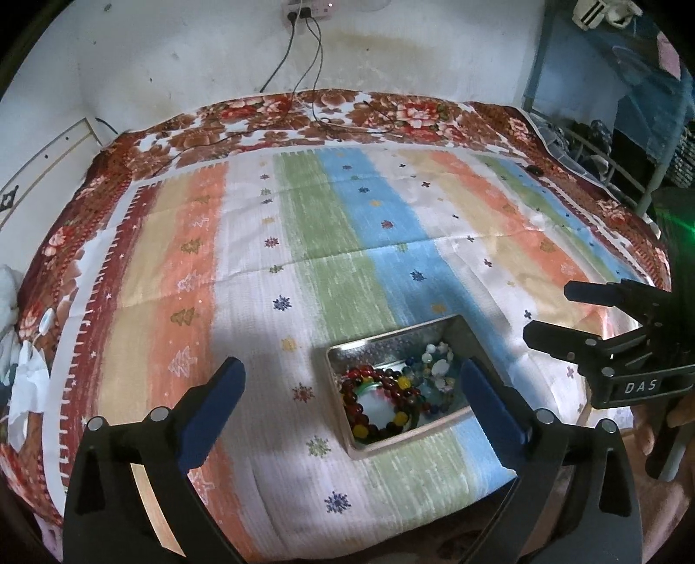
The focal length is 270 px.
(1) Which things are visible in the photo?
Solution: The photo shows a striped cloth, a floral cloth, a rectangular container of beads, cables, a wall socket, gripper fingers and a black device marked "DAS".
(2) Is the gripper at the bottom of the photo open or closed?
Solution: The gripper is open, with its two fingers spread well apart.
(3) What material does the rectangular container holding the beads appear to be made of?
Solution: Shiny, silver-coloured metal.
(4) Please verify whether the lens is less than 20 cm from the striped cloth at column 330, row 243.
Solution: No
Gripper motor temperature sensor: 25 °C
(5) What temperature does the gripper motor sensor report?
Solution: The gripper motor sensor reports a temperature of 25 °C.
